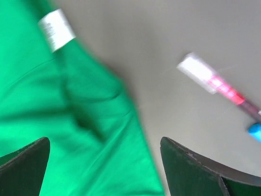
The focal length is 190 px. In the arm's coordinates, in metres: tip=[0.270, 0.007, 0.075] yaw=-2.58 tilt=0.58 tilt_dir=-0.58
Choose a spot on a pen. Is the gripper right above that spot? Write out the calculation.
Pen: at (222, 88)
Going straight down, the gripper lands at: (119, 115)
Gap right in the picture ≈ 0.094 m
Gap up in the picture ≈ 0.037 m
Picture right, in the arm's axes = (cos(yaw), sin(yaw)) = (cos(-2.58), sin(-2.58)) = (-0.846, -0.533)
Picture up, in the arm's axes = (-sin(yaw), cos(yaw)) = (0.533, -0.846)
Move = gap right * picture right + gap up * picture up = 0.094 * (-0.846, -0.533) + 0.037 * (0.533, -0.846) = (-0.060, -0.081) m
New position = tip + move = (0.270, 0.007) + (-0.060, -0.081) = (0.210, -0.074) m
Length of the move = sqrt((-0.060)^2 + (-0.081)^2) = 0.101 m
Lined up (within 0.02 m)? 0.101 >= 0.02, so no
